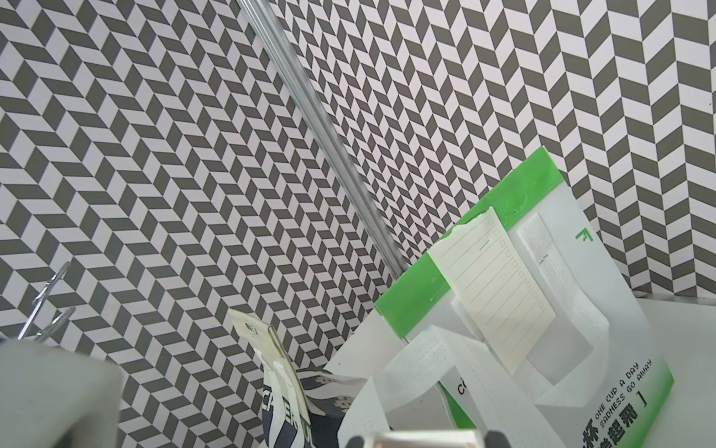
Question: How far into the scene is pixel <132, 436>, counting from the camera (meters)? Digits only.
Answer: 0.564

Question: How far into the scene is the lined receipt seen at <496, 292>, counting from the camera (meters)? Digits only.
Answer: 0.285

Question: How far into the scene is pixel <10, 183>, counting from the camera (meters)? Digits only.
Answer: 0.494

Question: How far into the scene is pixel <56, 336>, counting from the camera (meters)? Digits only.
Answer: 0.522

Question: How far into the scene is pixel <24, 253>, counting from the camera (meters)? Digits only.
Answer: 0.503

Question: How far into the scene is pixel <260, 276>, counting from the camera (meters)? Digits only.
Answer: 0.669

